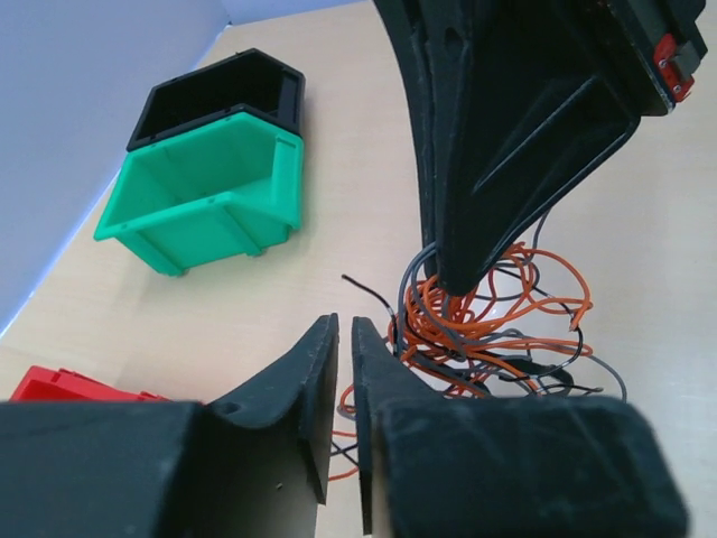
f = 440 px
farther target (the spot at (x=142, y=83), the spot at (x=379, y=353)) ... the spot at (x=142, y=83)
distance between the spot at (x=83, y=136) and the spot at (x=299, y=214) ... 37.0 centimeters
the spot at (x=524, y=102) camera distance ... 13.1 centimeters
farther from camera (the spot at (x=299, y=214) vs the spot at (x=501, y=382)) ... the spot at (x=299, y=214)
measured depth of the spot at (x=83, y=136) ... 56.4 centimeters
distance camera to the spot at (x=304, y=457) ... 9.6 centimeters
